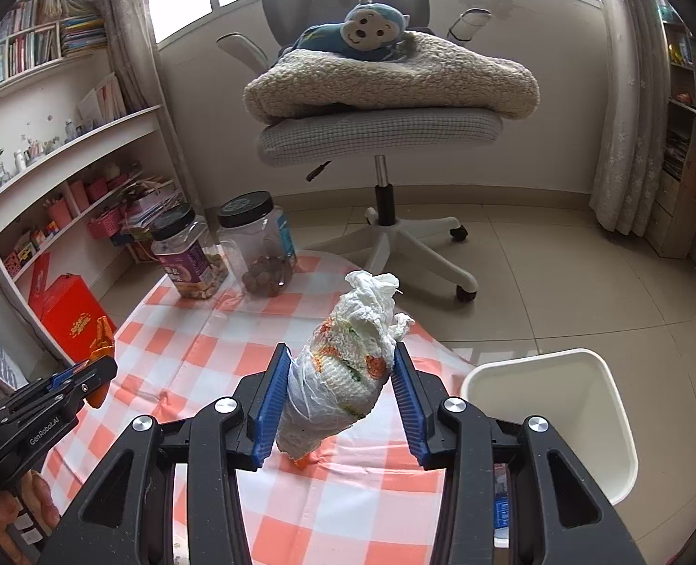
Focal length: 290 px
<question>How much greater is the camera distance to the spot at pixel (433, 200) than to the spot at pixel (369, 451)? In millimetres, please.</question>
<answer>954 mm.</answer>
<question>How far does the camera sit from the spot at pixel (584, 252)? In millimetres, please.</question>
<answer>811 mm.</answer>
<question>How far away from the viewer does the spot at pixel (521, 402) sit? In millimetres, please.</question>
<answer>332 mm.</answer>
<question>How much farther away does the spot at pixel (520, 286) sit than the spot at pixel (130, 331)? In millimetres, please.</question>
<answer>293 mm.</answer>
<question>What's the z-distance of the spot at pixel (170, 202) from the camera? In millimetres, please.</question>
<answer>1172 mm.</answer>
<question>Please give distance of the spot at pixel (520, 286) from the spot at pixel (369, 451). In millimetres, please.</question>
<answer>721 mm.</answer>
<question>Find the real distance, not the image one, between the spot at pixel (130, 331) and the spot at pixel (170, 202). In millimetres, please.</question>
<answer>958 mm.</answer>
